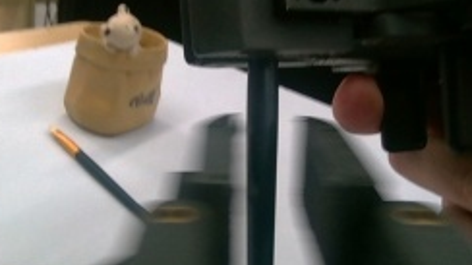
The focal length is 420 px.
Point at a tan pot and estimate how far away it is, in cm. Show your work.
Location: (113, 86)
Edge pixels: (72, 69), (159, 89)
Size in the image = sqrt((159 - 72)^2 + (89 - 69)^2) = 89 px
Real size: about 7.3 cm
Distance from the camera = focal length * real size / size in the image = 420 * 7.3 / 89 = 34.4 cm
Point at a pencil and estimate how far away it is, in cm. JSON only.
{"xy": [91, 167], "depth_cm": 30.4}
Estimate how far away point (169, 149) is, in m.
0.362
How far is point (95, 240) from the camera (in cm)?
25.1
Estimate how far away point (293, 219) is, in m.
0.318
